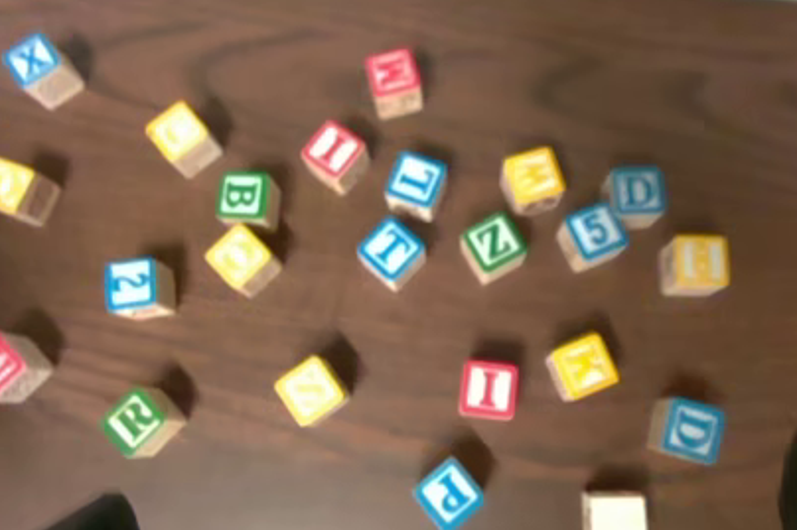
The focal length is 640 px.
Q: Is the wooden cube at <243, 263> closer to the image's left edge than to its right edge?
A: Yes.
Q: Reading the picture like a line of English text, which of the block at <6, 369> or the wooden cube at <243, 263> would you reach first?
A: The block.
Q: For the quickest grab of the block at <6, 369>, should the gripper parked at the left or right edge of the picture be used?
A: Left.
